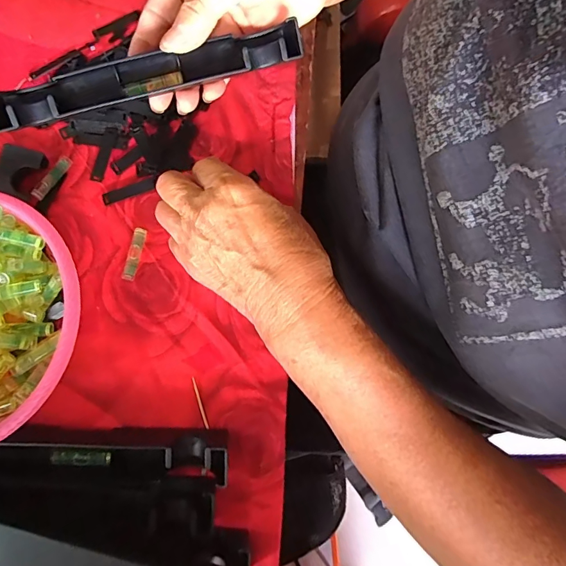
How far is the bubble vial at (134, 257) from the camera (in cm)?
32.6
